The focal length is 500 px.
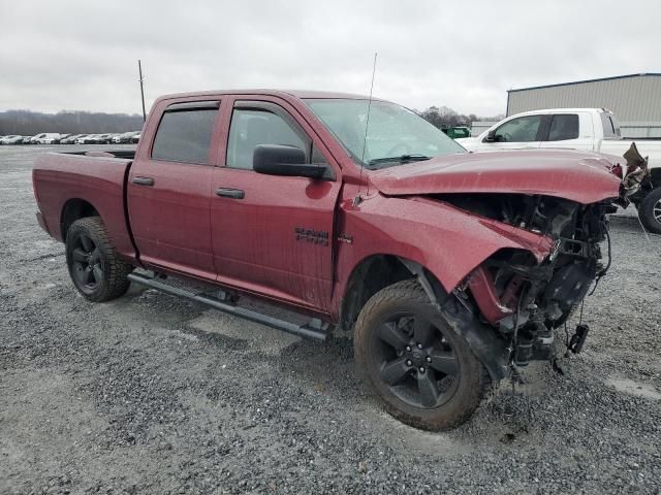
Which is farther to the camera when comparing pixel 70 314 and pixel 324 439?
pixel 70 314

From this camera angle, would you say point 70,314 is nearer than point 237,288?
No

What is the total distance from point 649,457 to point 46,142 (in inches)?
2476

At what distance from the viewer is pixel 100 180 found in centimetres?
443

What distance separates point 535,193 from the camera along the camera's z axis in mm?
2336

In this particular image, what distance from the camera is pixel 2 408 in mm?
3084

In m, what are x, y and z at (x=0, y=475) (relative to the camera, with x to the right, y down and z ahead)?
(-1.63, 1.13, 2.48)

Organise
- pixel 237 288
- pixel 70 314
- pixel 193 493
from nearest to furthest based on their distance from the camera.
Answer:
1. pixel 193 493
2. pixel 237 288
3. pixel 70 314

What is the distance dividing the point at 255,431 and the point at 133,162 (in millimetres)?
2577

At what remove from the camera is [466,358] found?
2.59 meters

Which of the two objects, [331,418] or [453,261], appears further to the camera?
[331,418]

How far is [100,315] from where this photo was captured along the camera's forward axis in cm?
461

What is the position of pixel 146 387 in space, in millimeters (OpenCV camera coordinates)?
(-1209, 917, 3301)

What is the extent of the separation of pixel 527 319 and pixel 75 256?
4.22 meters

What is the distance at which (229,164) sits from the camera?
11.7 ft

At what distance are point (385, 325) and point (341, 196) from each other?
0.79 metres

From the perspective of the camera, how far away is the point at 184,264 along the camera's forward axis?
13.1 feet

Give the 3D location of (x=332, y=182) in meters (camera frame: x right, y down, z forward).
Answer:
(0.01, -0.39, 3.03)

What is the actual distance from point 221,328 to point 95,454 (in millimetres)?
1728

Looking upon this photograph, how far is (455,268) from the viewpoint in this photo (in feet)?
7.89

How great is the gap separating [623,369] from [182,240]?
331 cm

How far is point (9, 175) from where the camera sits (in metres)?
18.8

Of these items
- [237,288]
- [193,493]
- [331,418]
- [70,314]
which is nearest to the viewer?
[193,493]
